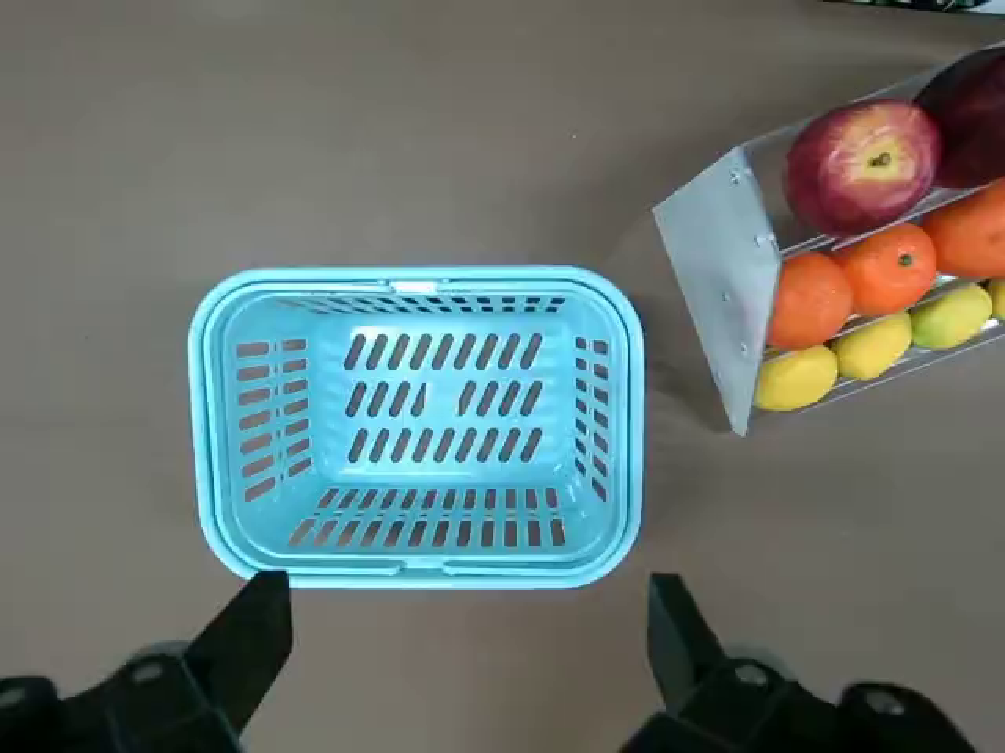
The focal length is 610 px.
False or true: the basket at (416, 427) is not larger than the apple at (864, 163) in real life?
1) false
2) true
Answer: 1)
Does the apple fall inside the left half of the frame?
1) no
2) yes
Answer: 1)
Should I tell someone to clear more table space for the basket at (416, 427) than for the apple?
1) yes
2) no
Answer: 1)
